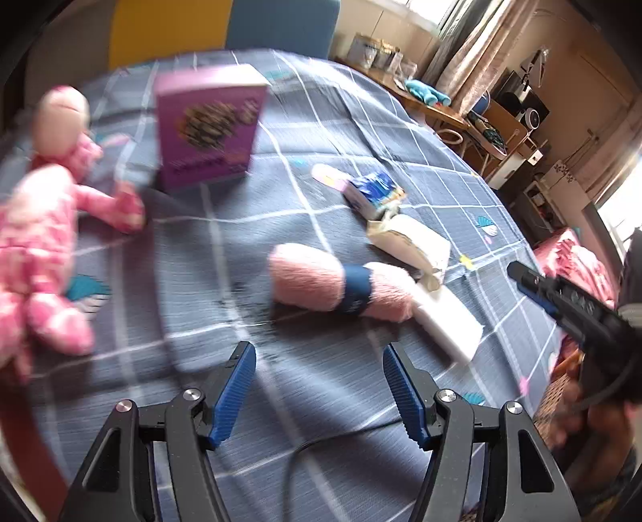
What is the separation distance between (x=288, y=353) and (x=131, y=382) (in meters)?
0.124

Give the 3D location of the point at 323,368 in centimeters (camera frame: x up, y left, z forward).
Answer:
(-6.8, -0.4, 18.1)

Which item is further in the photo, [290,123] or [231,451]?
[290,123]

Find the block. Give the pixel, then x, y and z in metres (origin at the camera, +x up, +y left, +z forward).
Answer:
[445, 325], at (-0.045, -0.125, 0.218)

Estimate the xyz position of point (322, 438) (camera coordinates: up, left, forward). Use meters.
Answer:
(-0.113, -0.002, 0.150)

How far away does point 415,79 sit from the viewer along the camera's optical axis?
1020 millimetres

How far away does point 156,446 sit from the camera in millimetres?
112

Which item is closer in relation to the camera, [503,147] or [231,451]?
[231,451]

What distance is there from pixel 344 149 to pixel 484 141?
56.49 inches

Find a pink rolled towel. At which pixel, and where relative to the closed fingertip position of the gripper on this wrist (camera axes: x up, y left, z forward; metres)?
[341,281], offset (0.034, -0.017, 0.053)

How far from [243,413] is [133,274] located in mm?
142

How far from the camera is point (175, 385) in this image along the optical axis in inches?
5.47

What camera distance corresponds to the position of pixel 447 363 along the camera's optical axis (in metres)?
0.216

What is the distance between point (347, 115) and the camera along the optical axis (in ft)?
1.245

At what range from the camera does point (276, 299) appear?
199 mm

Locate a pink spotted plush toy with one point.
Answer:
(40, 241)

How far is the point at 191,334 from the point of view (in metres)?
0.154

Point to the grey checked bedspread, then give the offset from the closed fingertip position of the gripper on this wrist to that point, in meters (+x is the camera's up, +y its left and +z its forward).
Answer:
[321,121], offset (0.315, -0.005, 0.239)

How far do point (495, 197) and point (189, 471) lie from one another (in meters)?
0.726

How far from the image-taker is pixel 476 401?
7.85 inches

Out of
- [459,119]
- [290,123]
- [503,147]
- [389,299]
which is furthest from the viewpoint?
[503,147]
